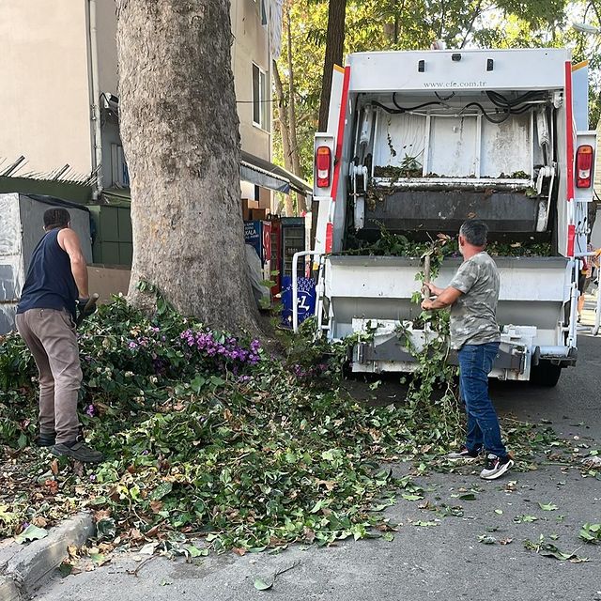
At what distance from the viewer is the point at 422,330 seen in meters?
5.63

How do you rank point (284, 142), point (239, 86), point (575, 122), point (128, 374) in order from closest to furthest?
point (128, 374) → point (575, 122) → point (239, 86) → point (284, 142)

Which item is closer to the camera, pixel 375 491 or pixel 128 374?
pixel 375 491

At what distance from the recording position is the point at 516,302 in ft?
18.5

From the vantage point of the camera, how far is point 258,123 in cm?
1661

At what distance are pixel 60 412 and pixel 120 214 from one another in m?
5.76

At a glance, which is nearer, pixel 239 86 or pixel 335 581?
pixel 335 581

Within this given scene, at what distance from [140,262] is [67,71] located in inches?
230

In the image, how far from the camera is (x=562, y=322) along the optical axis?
5.60 m

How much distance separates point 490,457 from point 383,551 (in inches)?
56.5

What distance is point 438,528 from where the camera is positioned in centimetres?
376

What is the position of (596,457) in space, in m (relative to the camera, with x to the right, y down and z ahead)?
(2.13, 1.13, 4.91)

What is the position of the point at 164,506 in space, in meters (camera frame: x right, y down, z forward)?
(-0.77, 1.16, 3.85)

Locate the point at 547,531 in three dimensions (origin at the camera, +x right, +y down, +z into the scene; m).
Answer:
(1.34, 1.25, 3.69)

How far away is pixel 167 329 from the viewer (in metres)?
5.80

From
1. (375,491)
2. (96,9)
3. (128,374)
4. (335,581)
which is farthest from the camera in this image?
(96,9)

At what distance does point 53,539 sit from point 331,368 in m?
3.03

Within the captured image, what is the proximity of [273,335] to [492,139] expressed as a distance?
2.95m

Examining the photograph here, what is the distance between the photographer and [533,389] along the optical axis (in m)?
7.17

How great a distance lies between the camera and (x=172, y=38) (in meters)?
6.00

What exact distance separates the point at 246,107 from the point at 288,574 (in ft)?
43.9

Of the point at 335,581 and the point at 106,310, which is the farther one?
the point at 106,310

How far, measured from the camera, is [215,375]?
5.88 metres
